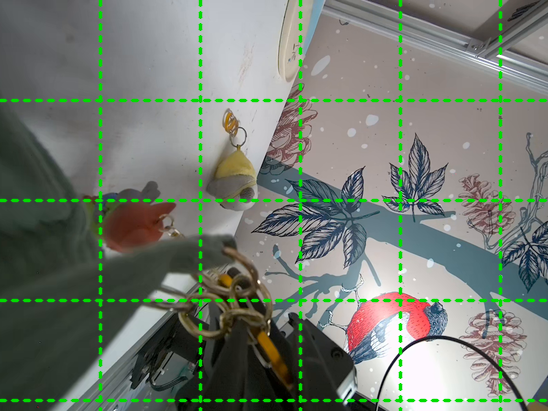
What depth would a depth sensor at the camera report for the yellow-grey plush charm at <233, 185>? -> 31.7 cm
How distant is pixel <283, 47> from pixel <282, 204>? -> 40.9 cm
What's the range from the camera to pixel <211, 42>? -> 20.3 cm
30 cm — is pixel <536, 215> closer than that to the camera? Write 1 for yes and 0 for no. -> 0
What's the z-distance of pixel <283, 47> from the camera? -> 38.0 cm
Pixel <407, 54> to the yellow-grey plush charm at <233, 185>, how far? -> 62.1 cm
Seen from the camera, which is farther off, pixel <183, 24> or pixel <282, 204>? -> pixel <282, 204>
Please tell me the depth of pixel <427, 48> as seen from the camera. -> 60.3 cm
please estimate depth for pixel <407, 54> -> 61.5 cm
